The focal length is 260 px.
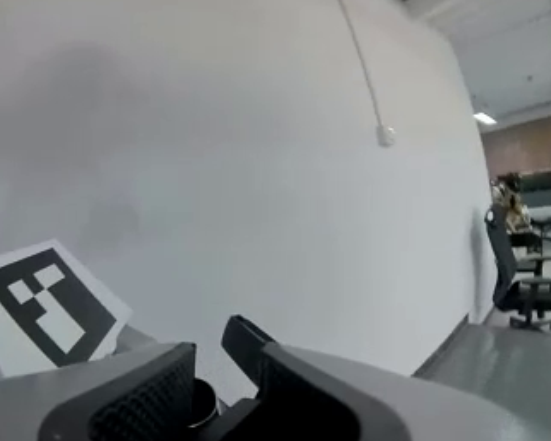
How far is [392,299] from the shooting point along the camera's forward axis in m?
1.18

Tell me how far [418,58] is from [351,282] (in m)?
1.76

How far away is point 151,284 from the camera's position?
60.9 centimetres

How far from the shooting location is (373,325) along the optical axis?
3.583 feet

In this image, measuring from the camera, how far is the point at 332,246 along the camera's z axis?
3.208ft

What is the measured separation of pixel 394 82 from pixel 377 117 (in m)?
0.38

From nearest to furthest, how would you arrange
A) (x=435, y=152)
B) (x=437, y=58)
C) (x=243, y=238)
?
(x=243, y=238) → (x=435, y=152) → (x=437, y=58)

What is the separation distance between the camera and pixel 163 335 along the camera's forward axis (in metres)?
0.61

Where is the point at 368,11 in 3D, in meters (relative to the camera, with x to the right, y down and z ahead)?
(0.640, -1.325, 1.385)

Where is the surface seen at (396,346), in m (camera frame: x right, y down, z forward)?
(0.616, 0.616, 1.188)

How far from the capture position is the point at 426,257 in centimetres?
139.7

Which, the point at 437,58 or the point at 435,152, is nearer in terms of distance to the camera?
the point at 435,152

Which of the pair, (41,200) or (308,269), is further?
(308,269)

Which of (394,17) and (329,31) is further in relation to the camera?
(394,17)

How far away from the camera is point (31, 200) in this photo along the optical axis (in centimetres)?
45.5

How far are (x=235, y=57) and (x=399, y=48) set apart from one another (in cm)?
135.3

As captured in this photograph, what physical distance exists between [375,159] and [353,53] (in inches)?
22.29

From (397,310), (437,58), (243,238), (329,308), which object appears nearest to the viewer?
(243,238)

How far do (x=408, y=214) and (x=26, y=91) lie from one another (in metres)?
1.61

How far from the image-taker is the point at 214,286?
71.0 centimetres

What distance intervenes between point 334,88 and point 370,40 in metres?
0.60

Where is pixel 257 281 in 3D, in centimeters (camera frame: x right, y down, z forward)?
(-5.3, 19.0, 79.2)

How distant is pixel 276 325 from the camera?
81.5 centimetres
